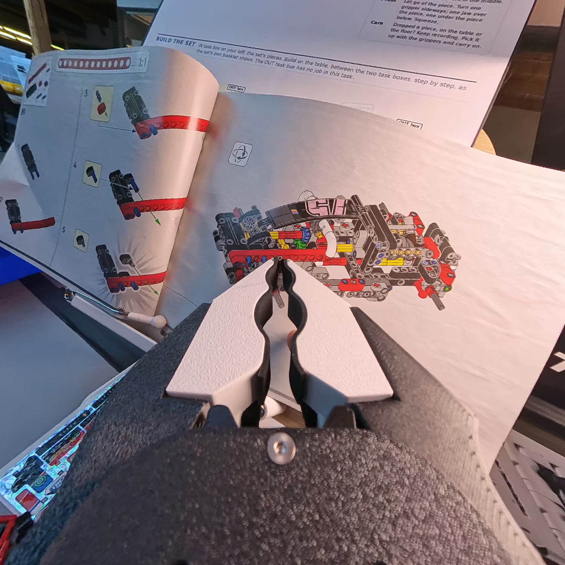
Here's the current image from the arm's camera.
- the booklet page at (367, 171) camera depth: 5.8 inches
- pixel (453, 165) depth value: 5.5 inches
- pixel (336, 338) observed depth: 3.2 inches
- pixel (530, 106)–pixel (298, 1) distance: 168.1 inches
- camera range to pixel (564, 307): 5.0 inches
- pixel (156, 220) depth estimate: 6.9 inches
